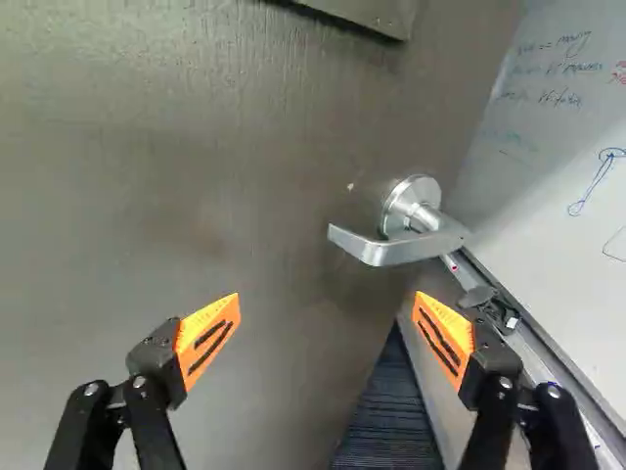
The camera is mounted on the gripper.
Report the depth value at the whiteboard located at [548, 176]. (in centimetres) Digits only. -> 57.5
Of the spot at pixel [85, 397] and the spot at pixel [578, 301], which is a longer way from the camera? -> spot at pixel [578, 301]
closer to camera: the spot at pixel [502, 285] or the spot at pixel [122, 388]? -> spot at pixel [122, 388]
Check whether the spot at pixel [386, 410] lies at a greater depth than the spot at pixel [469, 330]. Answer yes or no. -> yes
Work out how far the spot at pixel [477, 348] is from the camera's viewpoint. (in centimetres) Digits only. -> 11.9
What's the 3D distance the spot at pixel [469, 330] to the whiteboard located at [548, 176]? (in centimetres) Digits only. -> 69.5
